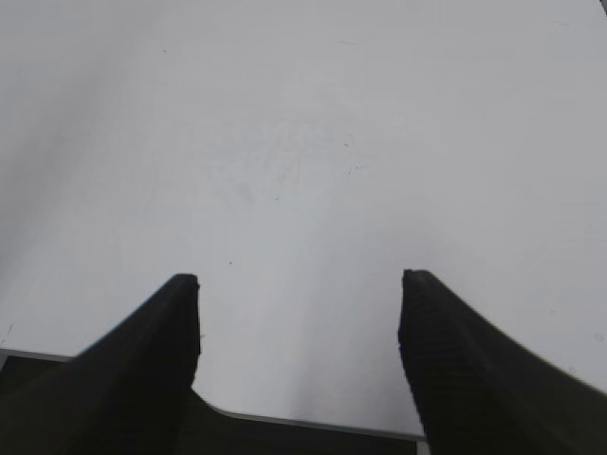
Q1. 60cm: is point 389,365 farther than that from the camera?
(a) Yes
(b) No
A1. b

Q2. Is point 35,154 less than 61cm from the camera?
(a) No
(b) Yes
A2. b

Q3. Range to point 197,224?
(a) 41.8cm
(b) 19.8cm
A3. a

Q4. Find the depth of point 265,326.
(a) 77.2cm
(b) 166.8cm
(c) 35.7cm
A4. c

Q5. Estimate the distance between the camera and point 82,131.
(a) 181.9cm
(b) 95.2cm
(c) 347.4cm
(d) 49.9cm
A5. d

